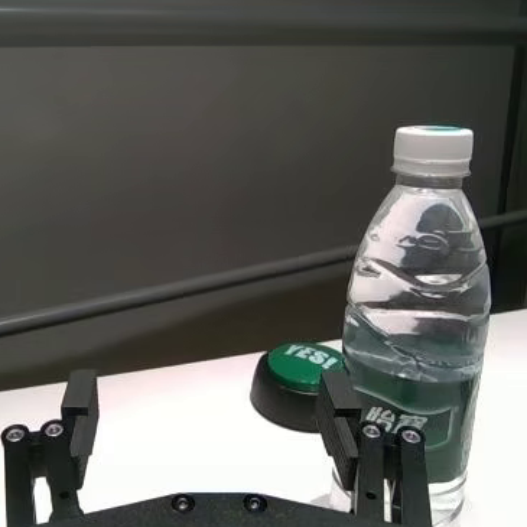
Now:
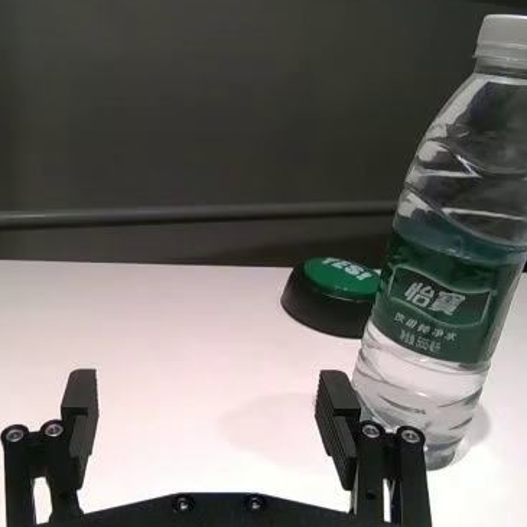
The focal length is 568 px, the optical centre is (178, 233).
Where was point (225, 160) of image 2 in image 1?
[182, 228]
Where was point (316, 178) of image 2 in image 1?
[276, 230]
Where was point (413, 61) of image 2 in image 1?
[350, 104]
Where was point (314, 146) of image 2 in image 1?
[268, 200]
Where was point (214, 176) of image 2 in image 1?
[173, 246]
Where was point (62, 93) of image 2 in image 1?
[7, 188]
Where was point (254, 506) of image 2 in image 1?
on the gripper
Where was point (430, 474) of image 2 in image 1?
out of view
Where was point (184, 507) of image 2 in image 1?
on the gripper
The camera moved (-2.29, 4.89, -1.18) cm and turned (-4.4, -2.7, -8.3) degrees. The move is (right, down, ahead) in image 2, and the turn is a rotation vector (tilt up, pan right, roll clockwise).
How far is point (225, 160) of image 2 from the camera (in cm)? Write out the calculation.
Same point in image 1: (182, 228)
Lens distortion: small
Corrected for the turn = (182, 228) rotated by (4.4, 2.7, 8.3) degrees = (213, 187)
Parallax in y = 187 - 160 = 27 px
Pixels from centre = 187 - 233 = -46 px
Depth = (focal length * move down - pixels from centre * move ahead) / parallax = (568 * 4.89 - (-46) * (-1.18)) / 27 = (2777.52 - 54.28) / 27 = 2723.24 / 27 = 100.9 cm
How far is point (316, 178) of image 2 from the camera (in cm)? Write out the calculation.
Same point in image 1: (276, 230)
Lens distortion: small
Corrected for the turn = (276, 230) rotated by (4.4, 2.7, 8.3) degrees = (307, 203)
Parallax in y = 203 - 178 = 25 px
Pixels from centre = 203 - 233 = -30 px
Depth = (focal length * move down - pixels from centre * move ahead) / parallax = (568 * 4.89 - (-30) * (-1.18)) / 25 = (2777.52 - 35.4) / 25 = 2742.12 / 25 = 109.7 cm
